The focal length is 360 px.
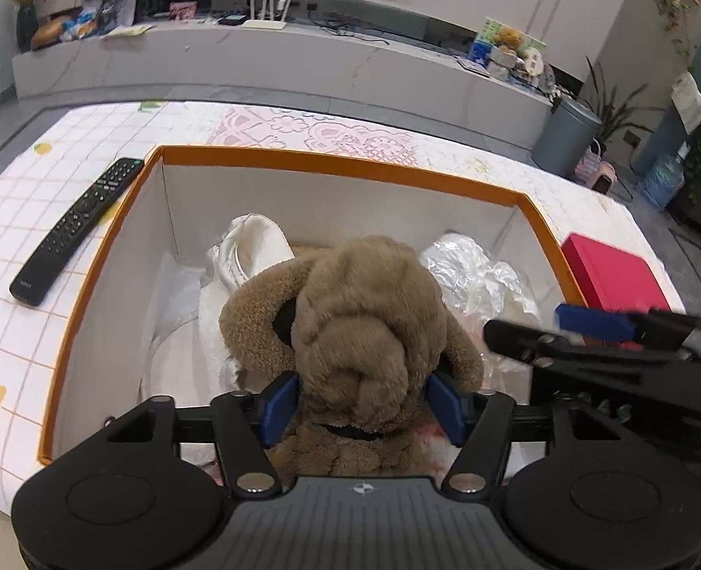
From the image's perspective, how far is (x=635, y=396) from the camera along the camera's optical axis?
3.15 inches

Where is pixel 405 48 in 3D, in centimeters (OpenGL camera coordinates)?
(24.4, 110.5, -140.2)

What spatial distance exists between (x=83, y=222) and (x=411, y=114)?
5.251 feet

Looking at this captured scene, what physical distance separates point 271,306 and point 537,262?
0.206m

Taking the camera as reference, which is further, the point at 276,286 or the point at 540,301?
the point at 540,301

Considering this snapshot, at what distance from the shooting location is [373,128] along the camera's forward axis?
523 millimetres

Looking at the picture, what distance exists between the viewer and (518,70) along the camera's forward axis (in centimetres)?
144.8

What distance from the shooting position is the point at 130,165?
35.4 cm

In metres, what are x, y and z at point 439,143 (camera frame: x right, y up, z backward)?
(0.143, 0.231, -0.541)

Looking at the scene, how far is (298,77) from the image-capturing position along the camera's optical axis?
144.2cm

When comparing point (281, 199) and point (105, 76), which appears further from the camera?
point (105, 76)

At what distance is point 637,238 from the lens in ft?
1.778

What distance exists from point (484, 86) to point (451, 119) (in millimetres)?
243

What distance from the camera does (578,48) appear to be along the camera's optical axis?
135.3 cm

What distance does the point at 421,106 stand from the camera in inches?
60.73

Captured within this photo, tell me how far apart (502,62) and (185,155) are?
70.21 inches

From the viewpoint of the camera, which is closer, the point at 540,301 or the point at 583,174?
the point at 540,301

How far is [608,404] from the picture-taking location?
85 millimetres

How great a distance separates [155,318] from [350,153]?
13.12 inches

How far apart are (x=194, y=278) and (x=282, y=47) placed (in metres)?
1.484

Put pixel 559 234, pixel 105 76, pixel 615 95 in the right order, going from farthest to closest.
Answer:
1. pixel 615 95
2. pixel 105 76
3. pixel 559 234

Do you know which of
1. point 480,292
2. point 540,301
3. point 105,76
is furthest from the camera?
point 105,76

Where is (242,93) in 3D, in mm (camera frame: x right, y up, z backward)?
(-498, 873, -1423)
